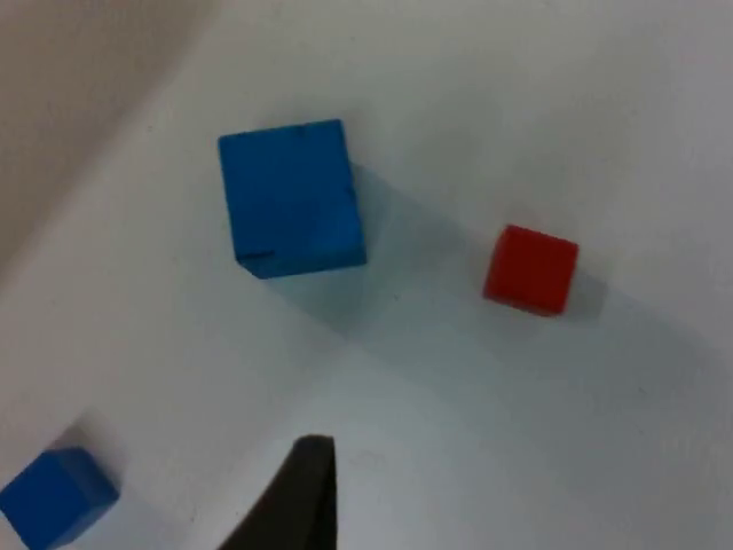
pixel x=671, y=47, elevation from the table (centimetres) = 0.0
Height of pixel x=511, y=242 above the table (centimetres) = 2.8
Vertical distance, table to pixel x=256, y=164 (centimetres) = 5.2
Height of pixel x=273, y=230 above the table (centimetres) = 5.2
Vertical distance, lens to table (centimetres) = 30.3
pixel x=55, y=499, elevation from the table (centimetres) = 3.0
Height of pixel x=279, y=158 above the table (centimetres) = 5.2
